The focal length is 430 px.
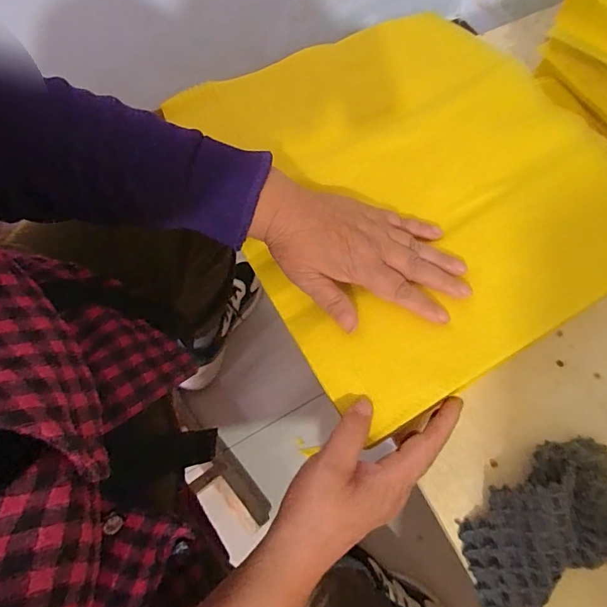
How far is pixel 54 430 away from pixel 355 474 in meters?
0.167

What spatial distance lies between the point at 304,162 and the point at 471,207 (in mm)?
152

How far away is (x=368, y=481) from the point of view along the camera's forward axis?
0.269m

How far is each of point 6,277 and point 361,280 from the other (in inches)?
8.49

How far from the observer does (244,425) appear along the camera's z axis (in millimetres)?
776

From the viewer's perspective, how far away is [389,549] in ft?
2.375

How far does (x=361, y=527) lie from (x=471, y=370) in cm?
12.6

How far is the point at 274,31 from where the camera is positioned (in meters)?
0.770

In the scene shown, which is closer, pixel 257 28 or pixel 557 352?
pixel 557 352

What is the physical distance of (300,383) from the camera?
2.571 feet

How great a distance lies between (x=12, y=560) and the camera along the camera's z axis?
0.191 meters

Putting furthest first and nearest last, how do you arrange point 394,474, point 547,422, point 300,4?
point 300,4
point 547,422
point 394,474

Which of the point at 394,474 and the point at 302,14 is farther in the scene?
the point at 302,14

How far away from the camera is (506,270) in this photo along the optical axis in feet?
1.060

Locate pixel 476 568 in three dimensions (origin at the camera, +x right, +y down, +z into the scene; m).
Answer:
(0.126, 0.189, 0.315)

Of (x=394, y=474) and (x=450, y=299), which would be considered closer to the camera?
(x=394, y=474)

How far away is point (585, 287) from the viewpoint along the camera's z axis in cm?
31.3

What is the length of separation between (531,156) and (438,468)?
275 millimetres

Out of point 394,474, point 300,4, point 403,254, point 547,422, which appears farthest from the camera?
point 300,4

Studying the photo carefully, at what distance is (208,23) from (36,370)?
29.30 inches

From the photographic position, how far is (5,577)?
0.188 meters

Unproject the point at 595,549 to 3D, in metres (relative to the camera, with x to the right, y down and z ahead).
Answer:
(0.211, 0.175, 0.306)

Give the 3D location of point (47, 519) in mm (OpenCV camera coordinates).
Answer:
(-110, 92, 204)
